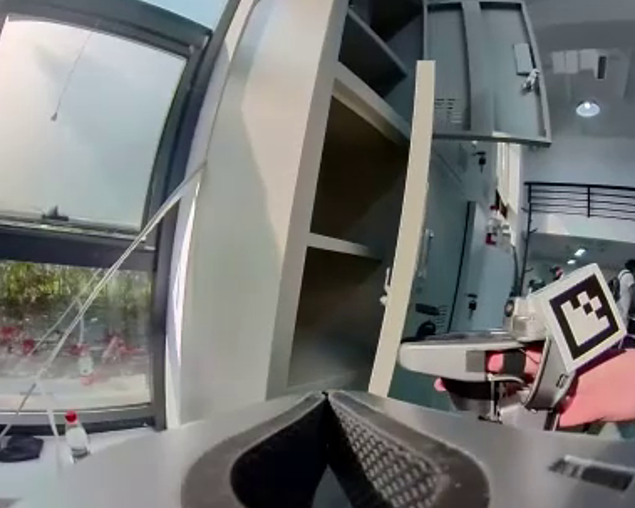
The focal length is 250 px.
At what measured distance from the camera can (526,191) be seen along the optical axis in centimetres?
468.8

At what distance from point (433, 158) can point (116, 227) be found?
1.051 m

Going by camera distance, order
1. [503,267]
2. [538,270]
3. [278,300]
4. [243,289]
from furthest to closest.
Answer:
[538,270], [503,267], [243,289], [278,300]

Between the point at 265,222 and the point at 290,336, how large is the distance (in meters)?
0.149

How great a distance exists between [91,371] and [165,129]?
0.990 metres

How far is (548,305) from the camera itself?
0.151 metres

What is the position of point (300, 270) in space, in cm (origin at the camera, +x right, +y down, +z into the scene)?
(-2.0, 2.0, 30.0)

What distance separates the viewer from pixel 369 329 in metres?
0.523

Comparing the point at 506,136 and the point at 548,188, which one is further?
the point at 548,188

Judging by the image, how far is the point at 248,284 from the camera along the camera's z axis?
1.109 ft

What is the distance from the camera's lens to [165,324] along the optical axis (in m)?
0.789

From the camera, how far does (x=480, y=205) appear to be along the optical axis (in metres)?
0.791

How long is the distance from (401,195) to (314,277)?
306 mm

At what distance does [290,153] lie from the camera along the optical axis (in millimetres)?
302

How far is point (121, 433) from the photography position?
68.8cm

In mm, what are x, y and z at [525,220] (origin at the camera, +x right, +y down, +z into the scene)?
(4278, -755, 4365)

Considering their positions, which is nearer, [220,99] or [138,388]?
[220,99]

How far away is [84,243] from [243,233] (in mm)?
663

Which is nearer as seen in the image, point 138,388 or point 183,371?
point 183,371

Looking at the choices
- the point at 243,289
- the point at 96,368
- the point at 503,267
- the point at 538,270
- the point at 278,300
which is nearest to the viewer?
the point at 278,300

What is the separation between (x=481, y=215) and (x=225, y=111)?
849mm

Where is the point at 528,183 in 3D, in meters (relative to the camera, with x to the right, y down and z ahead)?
(4.739, -1.661, 4.667)

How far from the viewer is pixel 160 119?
32.70 inches
